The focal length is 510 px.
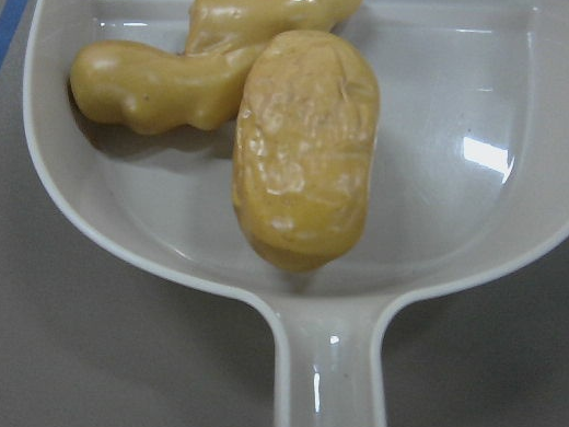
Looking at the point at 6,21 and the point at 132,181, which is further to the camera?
the point at 6,21

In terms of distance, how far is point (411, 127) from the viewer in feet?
0.745

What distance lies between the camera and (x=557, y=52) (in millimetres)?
239

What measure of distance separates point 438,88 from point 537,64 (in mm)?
51

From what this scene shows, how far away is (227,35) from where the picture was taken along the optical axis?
8.06 inches

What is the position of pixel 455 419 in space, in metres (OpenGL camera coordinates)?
(0.069, -0.083, -0.203)

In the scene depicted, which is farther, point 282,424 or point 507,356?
point 507,356

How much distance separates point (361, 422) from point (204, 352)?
0.083 meters

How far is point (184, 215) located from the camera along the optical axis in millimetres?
216

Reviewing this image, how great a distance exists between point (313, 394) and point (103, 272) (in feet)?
0.366

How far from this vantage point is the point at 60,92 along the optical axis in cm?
21.1

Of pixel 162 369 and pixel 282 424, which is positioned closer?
pixel 282 424

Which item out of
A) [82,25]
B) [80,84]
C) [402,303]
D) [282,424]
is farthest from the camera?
[82,25]

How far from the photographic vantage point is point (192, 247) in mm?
212

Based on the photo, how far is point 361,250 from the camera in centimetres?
21.0

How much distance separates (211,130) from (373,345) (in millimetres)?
118

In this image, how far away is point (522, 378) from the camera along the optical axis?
0.208 meters

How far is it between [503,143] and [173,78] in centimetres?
14.5

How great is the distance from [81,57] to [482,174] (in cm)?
17.3

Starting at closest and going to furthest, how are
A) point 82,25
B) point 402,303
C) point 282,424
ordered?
point 282,424 < point 402,303 < point 82,25

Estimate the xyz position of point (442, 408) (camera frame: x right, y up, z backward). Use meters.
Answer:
(0.064, -0.079, -0.204)

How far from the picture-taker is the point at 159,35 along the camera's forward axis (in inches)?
9.37

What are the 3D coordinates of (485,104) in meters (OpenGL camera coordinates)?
(0.091, 0.049, -0.231)
